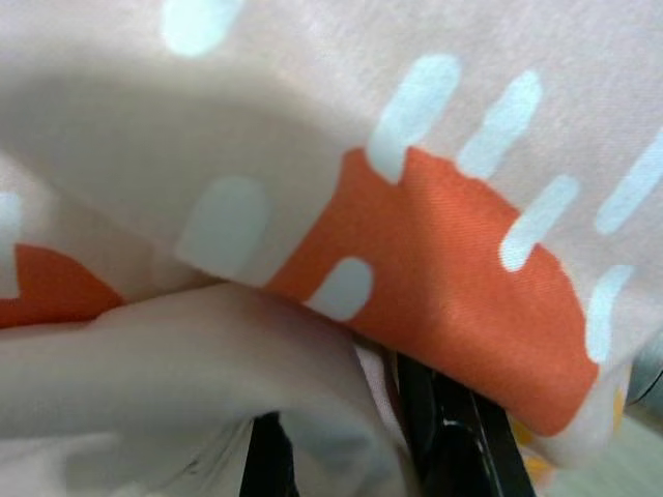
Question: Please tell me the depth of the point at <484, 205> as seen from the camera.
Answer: 62 millimetres

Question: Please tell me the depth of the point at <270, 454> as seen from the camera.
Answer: 62 millimetres

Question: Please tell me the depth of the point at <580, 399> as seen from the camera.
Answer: 69 millimetres

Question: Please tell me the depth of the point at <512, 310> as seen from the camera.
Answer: 63 millimetres

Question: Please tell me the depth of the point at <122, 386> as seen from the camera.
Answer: 63 millimetres

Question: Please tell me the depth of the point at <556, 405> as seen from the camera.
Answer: 68 millimetres

